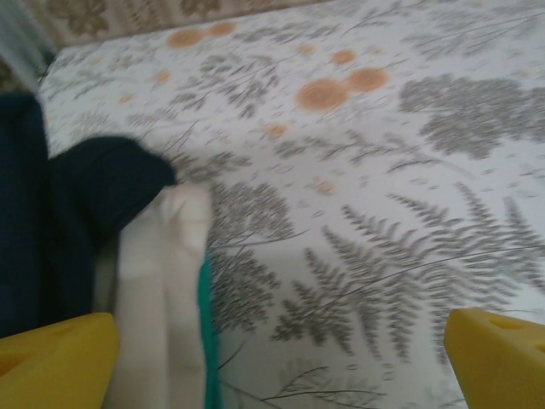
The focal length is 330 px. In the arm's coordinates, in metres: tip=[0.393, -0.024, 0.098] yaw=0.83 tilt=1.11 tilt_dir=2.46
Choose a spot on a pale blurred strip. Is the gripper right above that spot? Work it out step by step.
Pale blurred strip: pixel (166, 281)
Where the gripper would land: (302, 378)
Error right in the picture ≈ -0.052 m
Error up in the picture ≈ 0.031 m
Picture right, in the arm's axes = (cos(yaw), sin(yaw)) = (cos(0.83), sin(0.83)) = (0.675, 0.738)
Picture up, in the arm's axes = (-sin(yaw), cos(yaw)) = (-0.738, 0.675)
Move = error right × picture right + error up × picture up = -0.052 × (0.675, 0.738) + 0.031 × (-0.738, 0.675) = (-0.058, -0.017) m
Goal = tip + move = (0.393, -0.024) + (-0.058, -0.017) = (0.335, -0.041) m
Distance to move = √((-0.058)² + (-0.017)²) = 0.060 m
Lined up (within 0.02 m)? 0.060 ≥ 0.02, so no
